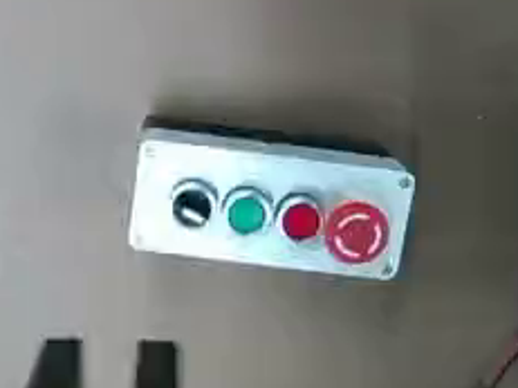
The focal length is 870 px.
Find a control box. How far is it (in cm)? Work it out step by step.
Location: (272, 216)
Endpoints: (135, 182), (410, 224)
Size in pixels = sqrt((410 - 135)^2 + (224 - 182)^2) = 278 px
True size: about 17.2 cm
Distance from the camera = focal length * true size / size in pixels = 870 * 17.2 / 278 = 53.8 cm
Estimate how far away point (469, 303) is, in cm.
62.1
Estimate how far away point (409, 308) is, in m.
0.62
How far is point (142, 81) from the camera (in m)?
0.59
